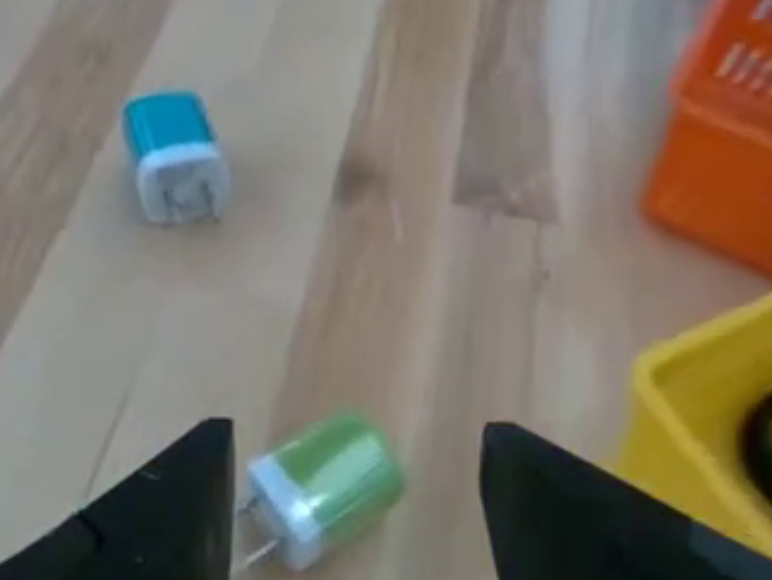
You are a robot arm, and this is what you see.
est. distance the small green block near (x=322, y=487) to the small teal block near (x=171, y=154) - 120 millimeters
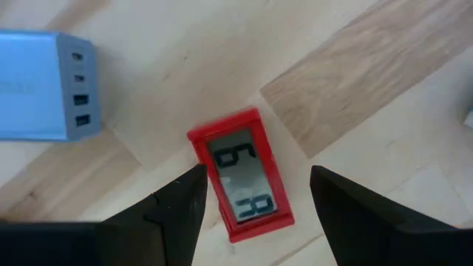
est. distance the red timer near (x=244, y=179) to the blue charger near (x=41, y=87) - 92 millimeters
